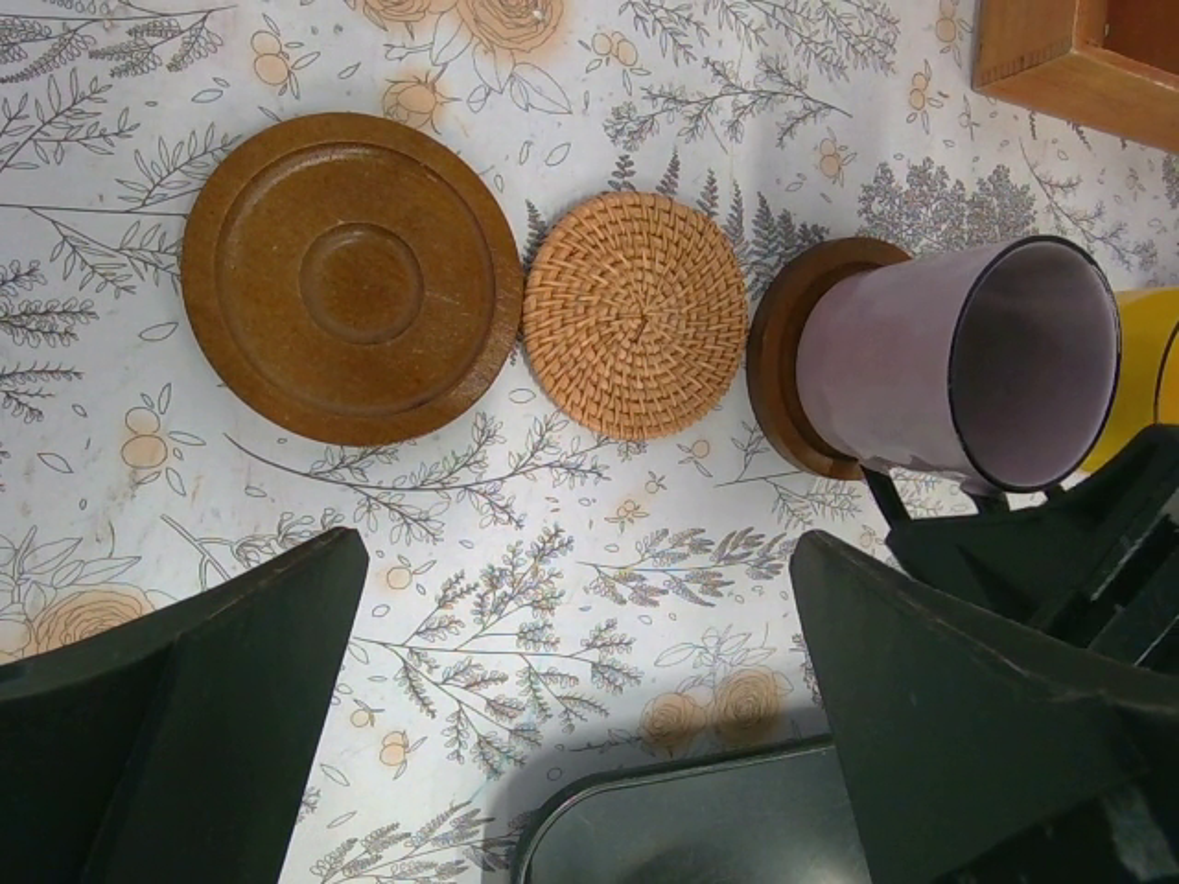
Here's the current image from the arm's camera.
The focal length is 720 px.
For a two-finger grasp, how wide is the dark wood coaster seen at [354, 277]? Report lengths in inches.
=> Looks like 4.2 inches.
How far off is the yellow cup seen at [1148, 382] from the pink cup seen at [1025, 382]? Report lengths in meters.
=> I'd say 0.044 meters.
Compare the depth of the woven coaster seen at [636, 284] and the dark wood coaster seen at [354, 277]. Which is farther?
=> The woven coaster lies farther out.
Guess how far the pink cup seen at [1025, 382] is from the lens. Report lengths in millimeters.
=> Somewhere near 291 millimeters.
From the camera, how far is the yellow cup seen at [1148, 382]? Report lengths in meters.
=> It's about 0.280 meters away.
